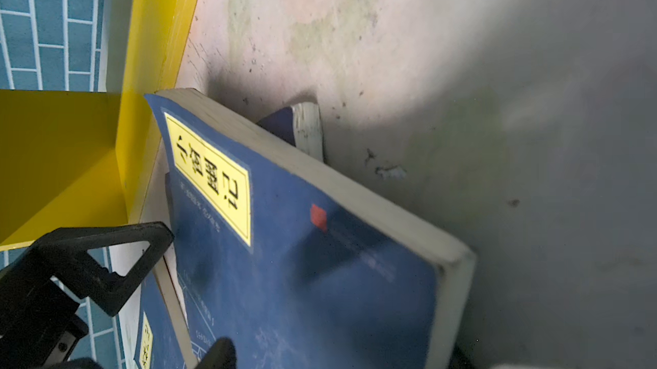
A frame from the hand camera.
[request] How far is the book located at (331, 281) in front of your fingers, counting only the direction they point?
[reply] Approx. 0.6 centimeters
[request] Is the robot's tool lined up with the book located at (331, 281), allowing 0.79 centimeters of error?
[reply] Nope
